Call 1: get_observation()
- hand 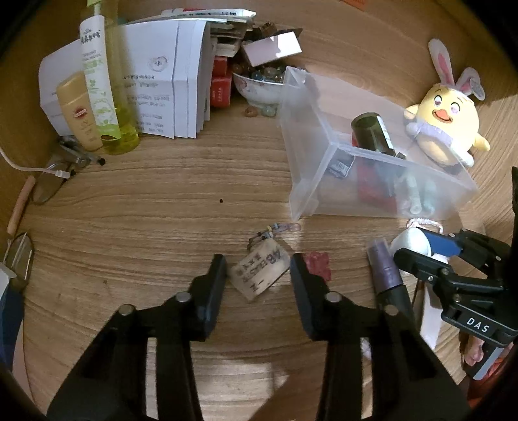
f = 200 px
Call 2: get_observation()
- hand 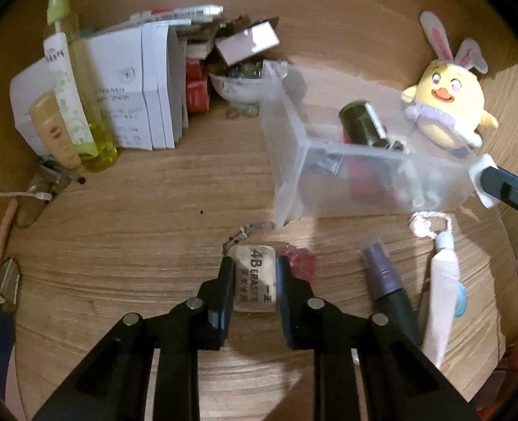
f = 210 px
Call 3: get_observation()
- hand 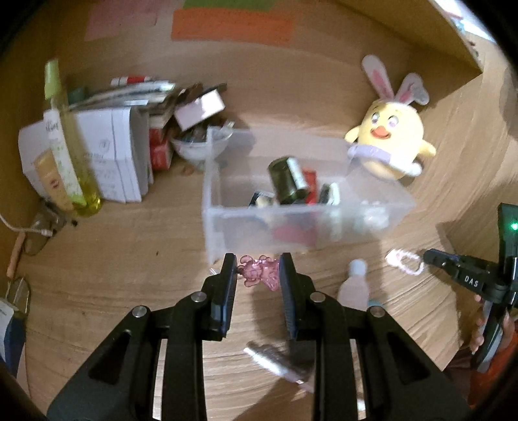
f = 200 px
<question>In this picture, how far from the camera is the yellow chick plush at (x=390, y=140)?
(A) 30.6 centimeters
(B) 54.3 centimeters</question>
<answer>A</answer>
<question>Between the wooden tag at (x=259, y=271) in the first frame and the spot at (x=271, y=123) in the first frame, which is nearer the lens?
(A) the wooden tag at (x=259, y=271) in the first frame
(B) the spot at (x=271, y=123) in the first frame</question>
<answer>A</answer>
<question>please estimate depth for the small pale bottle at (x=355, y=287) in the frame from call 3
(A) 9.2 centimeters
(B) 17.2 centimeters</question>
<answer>B</answer>
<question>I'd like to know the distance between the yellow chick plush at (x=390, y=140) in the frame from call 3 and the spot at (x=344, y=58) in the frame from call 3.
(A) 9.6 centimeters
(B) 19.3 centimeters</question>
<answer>B</answer>
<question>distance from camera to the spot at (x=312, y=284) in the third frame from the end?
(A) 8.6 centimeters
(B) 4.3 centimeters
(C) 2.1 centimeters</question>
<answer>A</answer>
